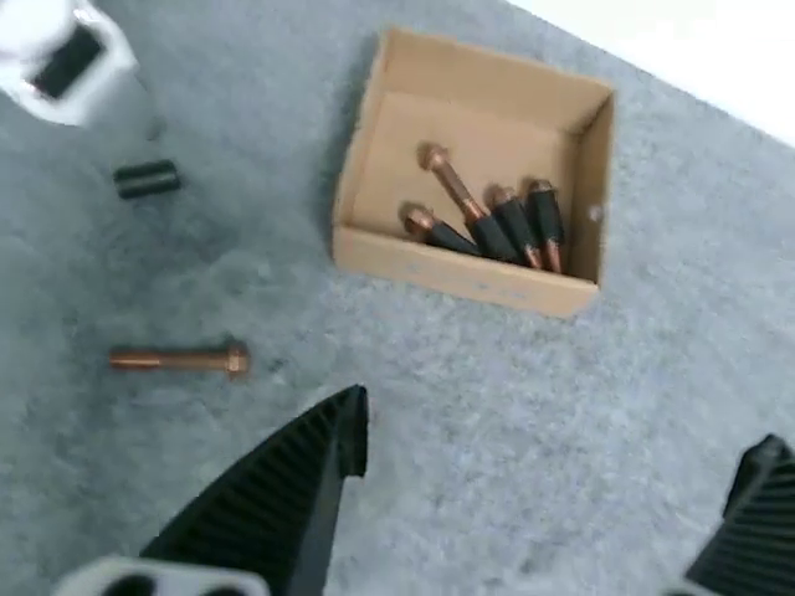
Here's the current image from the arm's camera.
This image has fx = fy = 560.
Query: How wide does the hand have to open to take the black sleeve, in millimeters?
Result: 18
Query: width of the cardboard box, in millimeters?
Result: 158
Query: Estimate the true distance between the black sleeve near (147, 179) and the cardboard box near (460, 273). [millimeters]
Result: 194
Query: what is distance of the loose copper bolt to the camera
[millimeters]
Result: 306
